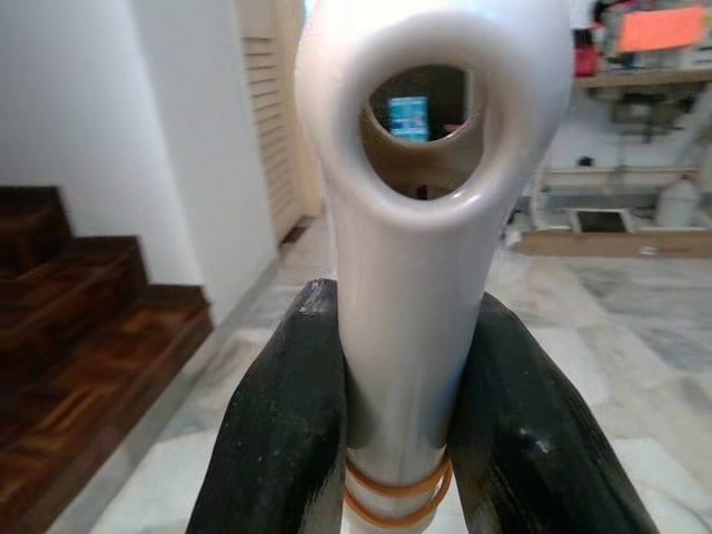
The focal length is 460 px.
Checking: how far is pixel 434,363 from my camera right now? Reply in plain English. About 2.6 inches.
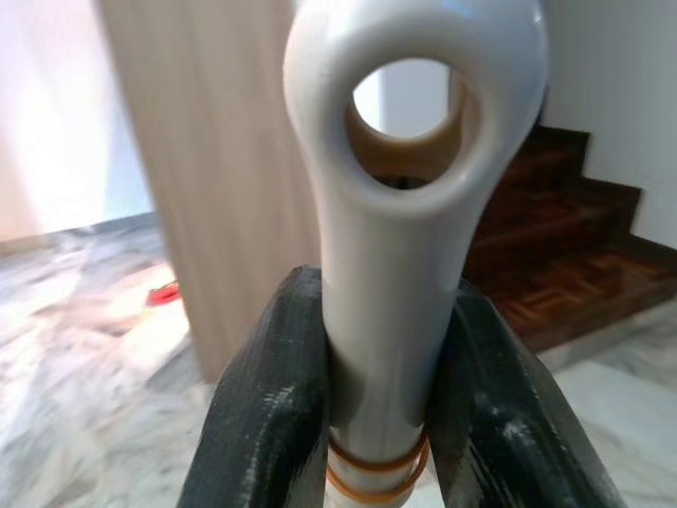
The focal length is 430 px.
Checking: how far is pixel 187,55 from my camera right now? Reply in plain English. About 36.4 inches.
